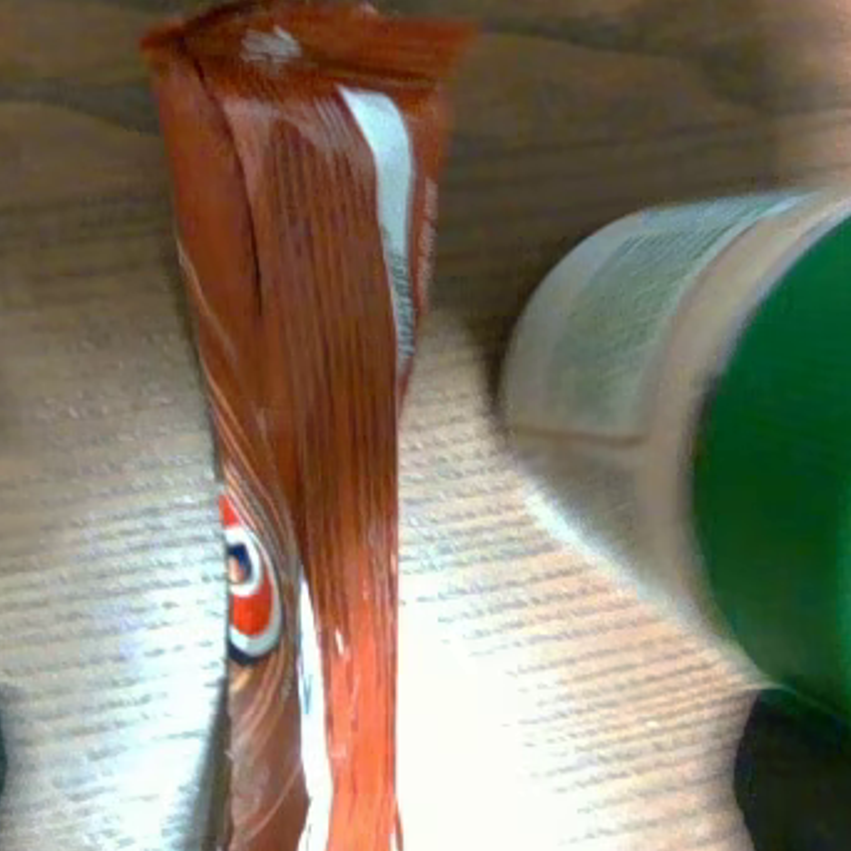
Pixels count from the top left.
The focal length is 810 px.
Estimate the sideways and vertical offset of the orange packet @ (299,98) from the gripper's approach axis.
Left by 0.007 m; up by 0.067 m.
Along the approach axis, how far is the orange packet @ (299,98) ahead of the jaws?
~0.039 m.
